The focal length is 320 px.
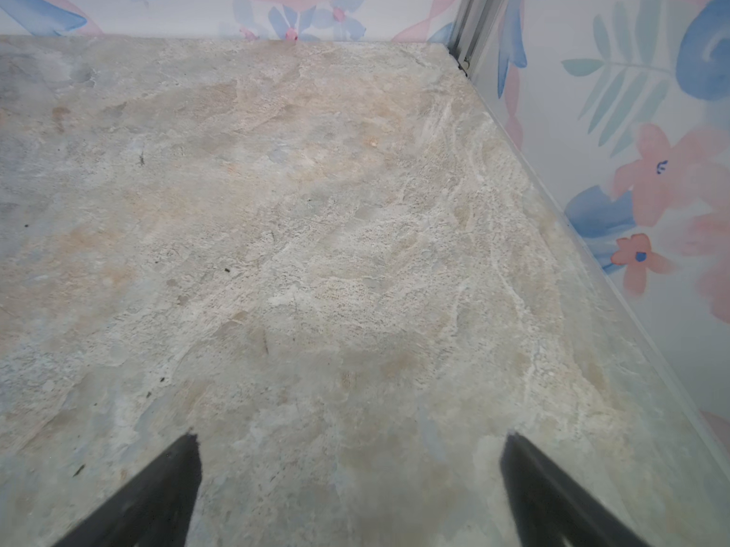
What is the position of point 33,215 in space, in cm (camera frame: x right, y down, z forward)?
(-20.5, -3.4, 19.1)

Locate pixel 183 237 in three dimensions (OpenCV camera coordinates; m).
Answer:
(-0.116, -0.022, 0.200)

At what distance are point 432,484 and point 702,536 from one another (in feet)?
0.458

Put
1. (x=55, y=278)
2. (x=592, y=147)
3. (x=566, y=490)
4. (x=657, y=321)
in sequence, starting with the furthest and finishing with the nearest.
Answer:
1. (x=592, y=147)
2. (x=657, y=321)
3. (x=55, y=278)
4. (x=566, y=490)

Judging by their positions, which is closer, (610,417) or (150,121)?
(610,417)

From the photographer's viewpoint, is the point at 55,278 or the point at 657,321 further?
the point at 657,321

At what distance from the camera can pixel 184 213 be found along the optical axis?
20.9 centimetres

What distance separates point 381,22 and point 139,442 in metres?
0.441

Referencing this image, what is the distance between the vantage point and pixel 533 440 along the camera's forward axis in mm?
177

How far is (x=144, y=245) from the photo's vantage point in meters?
0.193

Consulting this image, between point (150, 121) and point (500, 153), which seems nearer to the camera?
point (150, 121)

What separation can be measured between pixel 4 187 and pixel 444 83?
36.6 cm

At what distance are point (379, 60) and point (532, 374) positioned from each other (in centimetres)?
31.4

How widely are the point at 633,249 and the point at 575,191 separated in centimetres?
7.4

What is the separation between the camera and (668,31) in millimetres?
239

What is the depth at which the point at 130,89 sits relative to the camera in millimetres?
257

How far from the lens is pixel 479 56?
405 millimetres

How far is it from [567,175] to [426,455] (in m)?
0.299

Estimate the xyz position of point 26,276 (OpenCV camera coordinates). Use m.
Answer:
(-0.189, 0.001, 0.173)

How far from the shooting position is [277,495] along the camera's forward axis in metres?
0.147

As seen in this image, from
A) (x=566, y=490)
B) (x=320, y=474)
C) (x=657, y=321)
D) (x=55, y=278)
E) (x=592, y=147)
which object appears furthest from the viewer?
(x=592, y=147)

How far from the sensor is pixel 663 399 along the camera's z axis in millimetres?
201

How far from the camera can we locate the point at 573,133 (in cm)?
31.6
